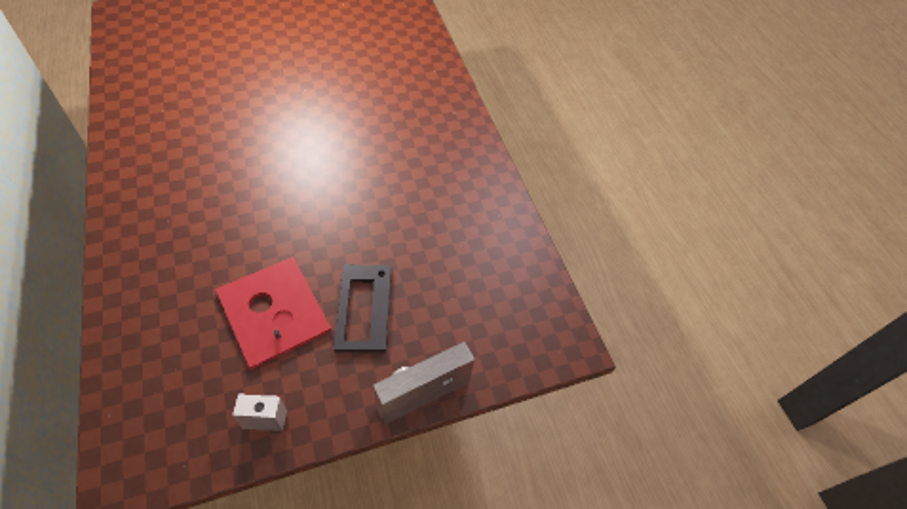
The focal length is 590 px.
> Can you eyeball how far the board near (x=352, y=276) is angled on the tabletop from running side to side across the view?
89 deg
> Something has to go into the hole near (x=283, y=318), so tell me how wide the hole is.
0.034 m
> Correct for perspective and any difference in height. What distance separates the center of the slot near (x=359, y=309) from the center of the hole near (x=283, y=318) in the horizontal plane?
0.131 m
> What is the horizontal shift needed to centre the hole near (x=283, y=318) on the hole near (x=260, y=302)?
0.053 m
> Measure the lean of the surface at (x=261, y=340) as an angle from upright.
90 deg
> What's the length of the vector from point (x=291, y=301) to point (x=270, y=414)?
0.228 m
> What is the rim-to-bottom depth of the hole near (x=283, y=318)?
0.004 m
